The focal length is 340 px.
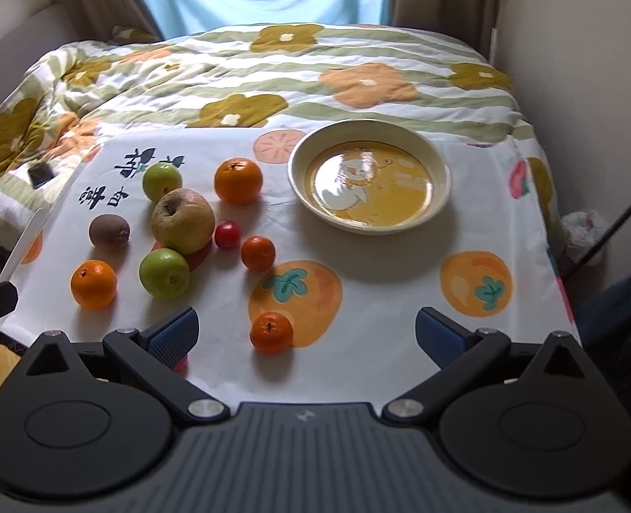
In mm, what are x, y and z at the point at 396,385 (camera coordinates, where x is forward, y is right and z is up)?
(289, 74, -118)

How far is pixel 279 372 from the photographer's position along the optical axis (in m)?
0.300

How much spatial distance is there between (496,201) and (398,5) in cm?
129.3

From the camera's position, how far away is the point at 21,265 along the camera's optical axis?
1.142 ft

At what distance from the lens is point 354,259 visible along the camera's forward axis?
0.365 meters

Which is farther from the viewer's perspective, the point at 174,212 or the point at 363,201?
the point at 363,201

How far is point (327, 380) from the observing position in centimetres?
29.4

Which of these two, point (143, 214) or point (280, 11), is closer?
point (143, 214)

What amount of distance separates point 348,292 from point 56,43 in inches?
72.56

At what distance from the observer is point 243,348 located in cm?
31.3

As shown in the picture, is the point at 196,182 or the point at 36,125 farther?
the point at 36,125

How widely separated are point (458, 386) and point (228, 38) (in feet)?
4.800

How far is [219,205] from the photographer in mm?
415

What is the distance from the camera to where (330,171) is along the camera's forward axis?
430 mm

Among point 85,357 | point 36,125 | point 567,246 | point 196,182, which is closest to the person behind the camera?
point 85,357

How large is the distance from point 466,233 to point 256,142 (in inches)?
12.71

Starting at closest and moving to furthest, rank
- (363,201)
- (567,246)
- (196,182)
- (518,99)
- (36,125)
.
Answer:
(363,201) → (196,182) → (567,246) → (36,125) → (518,99)

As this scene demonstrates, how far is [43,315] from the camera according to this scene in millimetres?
325

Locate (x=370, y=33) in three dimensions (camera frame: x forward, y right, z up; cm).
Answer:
(107.8, 21.7, 83.8)

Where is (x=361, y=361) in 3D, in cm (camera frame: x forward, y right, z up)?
(30.3, 4.2, -9.8)

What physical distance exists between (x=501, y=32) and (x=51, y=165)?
5.886 feet

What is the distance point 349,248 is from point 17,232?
3.110 ft

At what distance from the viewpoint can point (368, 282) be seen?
13.75 inches
